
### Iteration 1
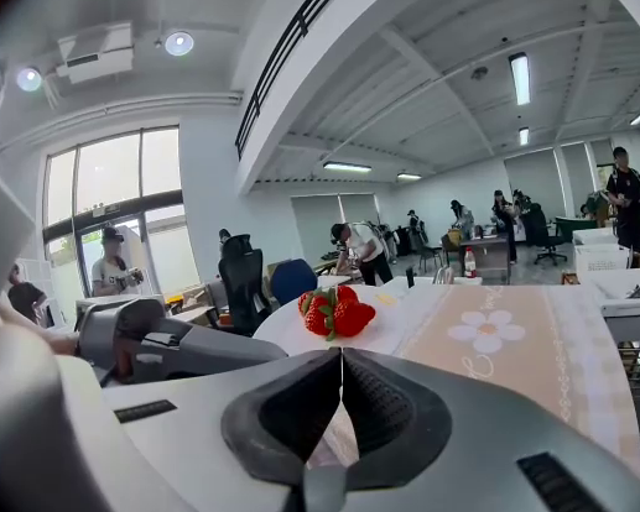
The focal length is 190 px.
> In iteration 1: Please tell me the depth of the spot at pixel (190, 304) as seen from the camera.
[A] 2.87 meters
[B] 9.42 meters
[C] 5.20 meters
[A] 2.87 meters

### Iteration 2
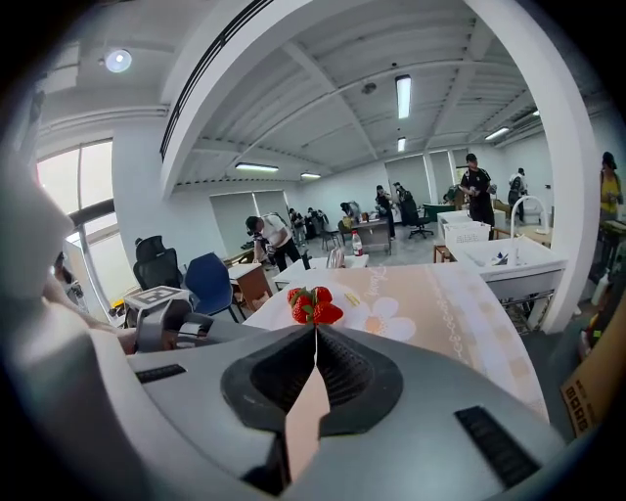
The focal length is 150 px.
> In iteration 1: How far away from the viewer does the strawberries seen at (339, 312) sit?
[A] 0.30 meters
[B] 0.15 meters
[B] 0.15 meters
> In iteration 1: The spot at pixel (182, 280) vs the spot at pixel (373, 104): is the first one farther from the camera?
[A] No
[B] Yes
[B] Yes
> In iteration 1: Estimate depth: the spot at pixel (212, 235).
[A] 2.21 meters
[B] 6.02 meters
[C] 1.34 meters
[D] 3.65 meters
[D] 3.65 meters
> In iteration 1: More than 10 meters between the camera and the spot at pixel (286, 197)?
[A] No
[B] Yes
[A] No
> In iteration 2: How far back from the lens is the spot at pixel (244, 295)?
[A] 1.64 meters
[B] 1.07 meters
[A] 1.64 meters
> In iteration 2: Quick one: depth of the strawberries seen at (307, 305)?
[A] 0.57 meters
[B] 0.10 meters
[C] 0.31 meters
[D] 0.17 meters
[D] 0.17 meters
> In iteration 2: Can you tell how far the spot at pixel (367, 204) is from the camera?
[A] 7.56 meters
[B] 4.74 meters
[B] 4.74 meters
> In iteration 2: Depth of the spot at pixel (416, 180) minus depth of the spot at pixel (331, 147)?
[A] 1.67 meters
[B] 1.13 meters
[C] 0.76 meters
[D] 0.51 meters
[C] 0.76 meters
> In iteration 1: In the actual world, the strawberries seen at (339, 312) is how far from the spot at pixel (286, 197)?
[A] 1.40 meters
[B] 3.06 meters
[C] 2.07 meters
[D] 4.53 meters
[D] 4.53 meters
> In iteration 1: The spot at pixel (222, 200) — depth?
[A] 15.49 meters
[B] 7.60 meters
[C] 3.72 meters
[C] 3.72 meters
